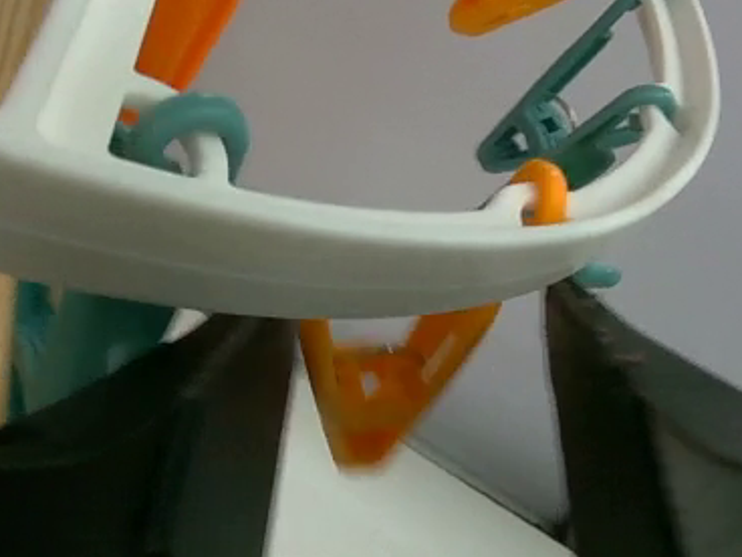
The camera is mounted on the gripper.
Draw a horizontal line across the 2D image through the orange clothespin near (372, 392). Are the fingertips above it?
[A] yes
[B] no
A

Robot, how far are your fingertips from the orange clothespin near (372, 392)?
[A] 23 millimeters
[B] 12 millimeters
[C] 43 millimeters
A

